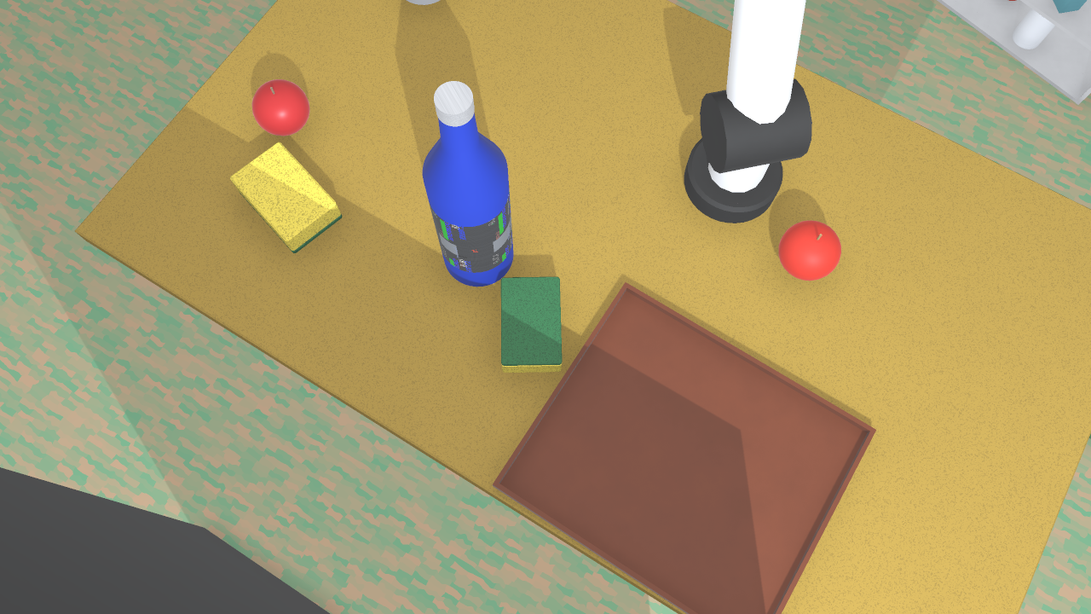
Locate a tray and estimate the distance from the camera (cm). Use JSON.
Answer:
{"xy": [686, 461], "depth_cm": 87.7}

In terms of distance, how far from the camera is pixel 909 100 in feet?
6.817

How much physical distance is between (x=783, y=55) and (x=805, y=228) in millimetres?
199

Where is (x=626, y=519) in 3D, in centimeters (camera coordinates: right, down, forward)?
(7.9, 20.7, 85.7)

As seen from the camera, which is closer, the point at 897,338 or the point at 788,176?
the point at 897,338

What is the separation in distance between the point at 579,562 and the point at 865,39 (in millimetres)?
1415

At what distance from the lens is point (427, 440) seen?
885mm

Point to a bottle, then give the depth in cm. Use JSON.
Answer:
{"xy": [468, 192], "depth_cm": 75.4}

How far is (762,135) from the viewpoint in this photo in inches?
33.01

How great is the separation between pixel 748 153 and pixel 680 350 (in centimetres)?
21.3

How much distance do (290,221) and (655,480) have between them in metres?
0.465

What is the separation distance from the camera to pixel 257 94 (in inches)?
37.87

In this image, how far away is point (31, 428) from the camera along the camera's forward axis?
1.795 meters

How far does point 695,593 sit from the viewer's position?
83.4 cm

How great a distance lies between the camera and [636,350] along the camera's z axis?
0.916 meters

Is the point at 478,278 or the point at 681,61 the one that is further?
the point at 681,61

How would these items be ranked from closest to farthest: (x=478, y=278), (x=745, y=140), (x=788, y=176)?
(x=745, y=140) → (x=478, y=278) → (x=788, y=176)

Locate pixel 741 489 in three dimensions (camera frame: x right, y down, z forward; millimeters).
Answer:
(193, 180, 868)

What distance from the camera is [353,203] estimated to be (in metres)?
0.975
